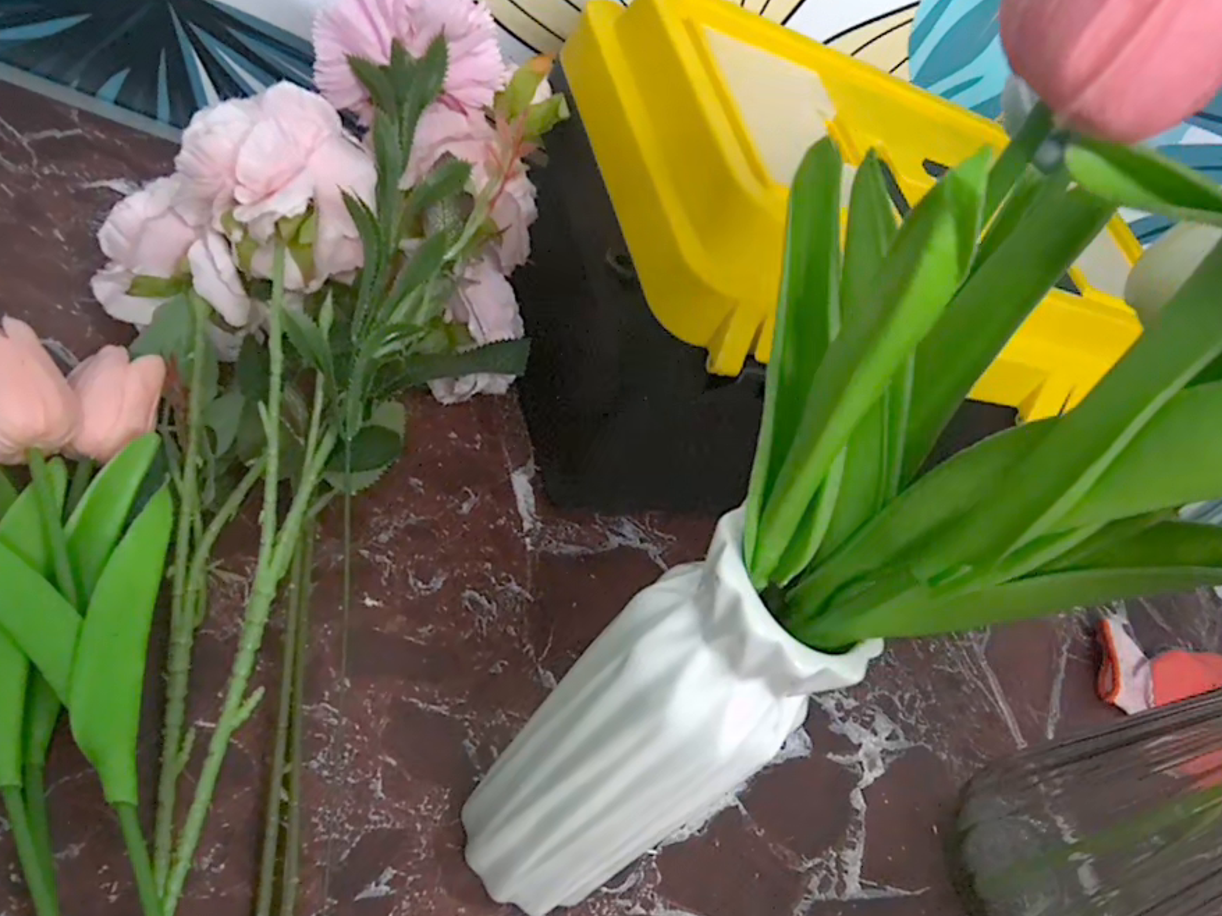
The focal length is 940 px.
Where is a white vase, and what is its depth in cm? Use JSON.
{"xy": [675, 710], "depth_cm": 25.0}
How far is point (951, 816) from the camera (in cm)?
50.3
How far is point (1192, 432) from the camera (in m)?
0.165
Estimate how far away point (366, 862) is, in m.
0.340
